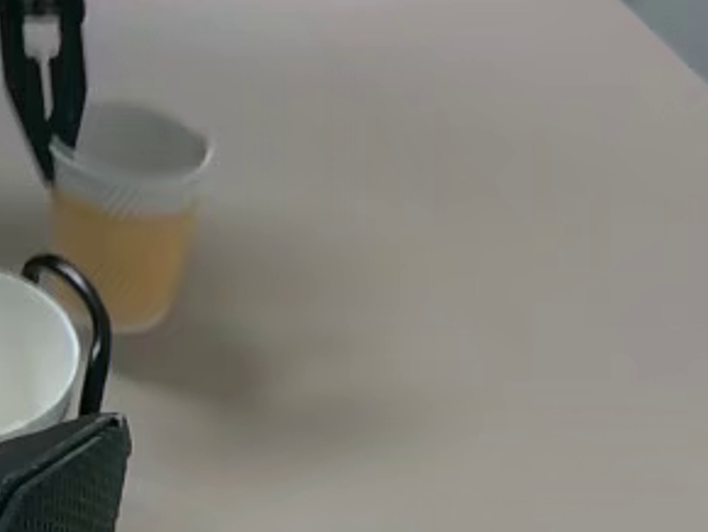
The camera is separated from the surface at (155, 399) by 44 centimetres.
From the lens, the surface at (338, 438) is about 46 centimetres away.
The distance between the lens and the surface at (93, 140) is 43 centimetres.
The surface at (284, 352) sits 48 centimetres from the camera.
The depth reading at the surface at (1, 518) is 7 centimetres.
